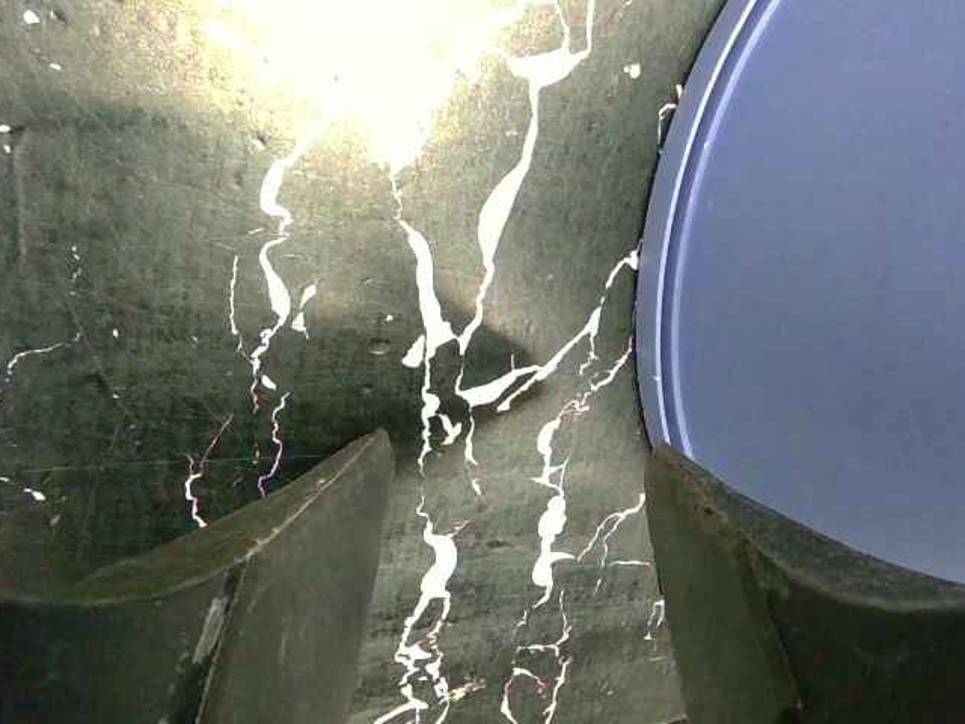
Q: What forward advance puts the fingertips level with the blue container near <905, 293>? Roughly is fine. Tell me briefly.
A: The approach-axis offset between the TCP and the blue container near <905, 293> is 0.02 meters.
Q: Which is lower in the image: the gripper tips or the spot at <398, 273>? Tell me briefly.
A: In the image, the gripper tips appear lower than the spot at <398, 273>.
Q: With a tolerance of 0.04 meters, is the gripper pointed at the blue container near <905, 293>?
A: no
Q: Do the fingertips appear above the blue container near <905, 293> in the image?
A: No.
